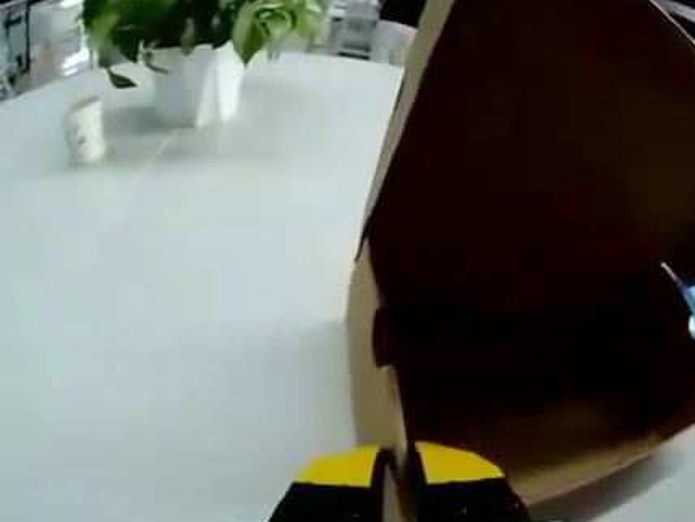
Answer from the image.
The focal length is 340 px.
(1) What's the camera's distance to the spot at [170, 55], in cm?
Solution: It's about 34.4 centimetres away.
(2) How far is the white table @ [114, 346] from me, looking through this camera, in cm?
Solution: The depth is 20.5 centimetres.
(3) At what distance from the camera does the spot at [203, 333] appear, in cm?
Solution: Somewhere near 22.6 centimetres.
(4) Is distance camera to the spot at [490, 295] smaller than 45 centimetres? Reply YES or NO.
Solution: YES
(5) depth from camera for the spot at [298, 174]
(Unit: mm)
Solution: It's 383 millimetres away.
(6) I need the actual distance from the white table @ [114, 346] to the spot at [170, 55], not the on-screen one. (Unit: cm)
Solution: It comes to 35.7 centimetres.
